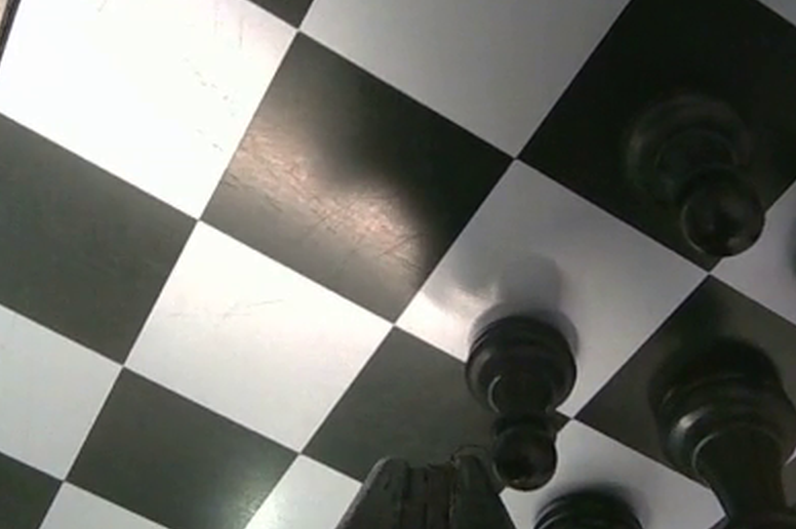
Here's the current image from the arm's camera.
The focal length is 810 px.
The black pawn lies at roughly 4.3 inches from the camera.
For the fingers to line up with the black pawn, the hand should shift 0.5 inches right.
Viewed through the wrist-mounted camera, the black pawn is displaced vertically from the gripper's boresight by 0.1 inches up.
